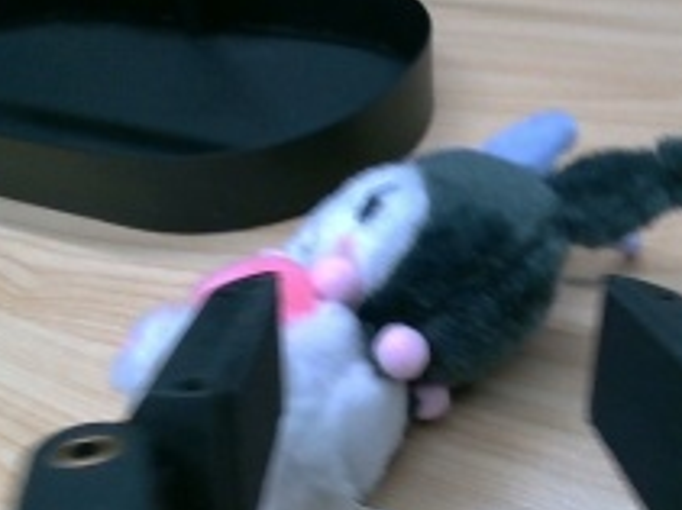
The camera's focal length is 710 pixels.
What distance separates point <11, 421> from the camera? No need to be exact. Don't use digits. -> Nineteen centimetres
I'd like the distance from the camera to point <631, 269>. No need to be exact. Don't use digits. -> Twenty centimetres
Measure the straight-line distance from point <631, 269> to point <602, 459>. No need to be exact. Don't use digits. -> Seven centimetres
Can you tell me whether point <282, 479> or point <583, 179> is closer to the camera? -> Point <282, 479>
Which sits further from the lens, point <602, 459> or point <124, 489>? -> Point <602, 459>
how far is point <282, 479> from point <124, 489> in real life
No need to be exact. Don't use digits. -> Six centimetres
